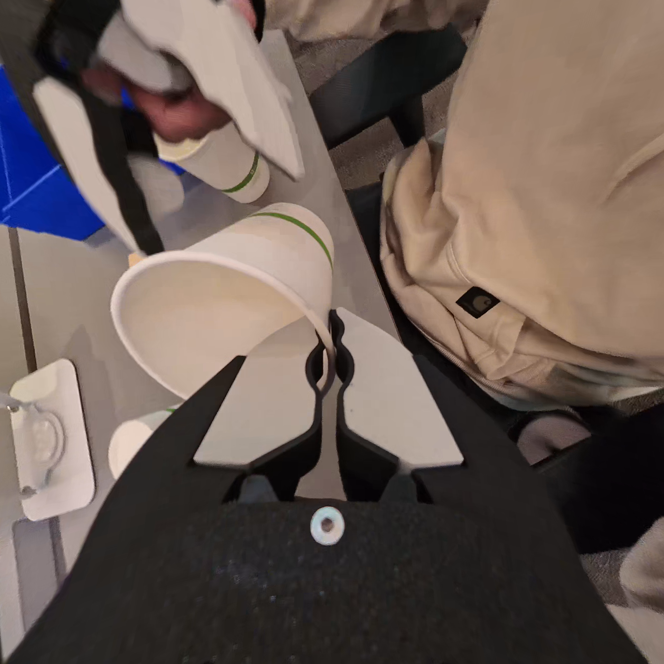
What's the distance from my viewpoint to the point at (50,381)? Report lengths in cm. ~45.1 cm.
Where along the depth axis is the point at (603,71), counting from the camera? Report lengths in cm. ~18.0 cm.
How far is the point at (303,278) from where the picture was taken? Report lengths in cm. ~10.8 cm.
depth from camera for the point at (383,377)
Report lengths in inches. ~3.4 in.
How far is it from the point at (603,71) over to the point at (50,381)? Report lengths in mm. ~730 mm.
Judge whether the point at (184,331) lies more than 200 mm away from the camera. No.
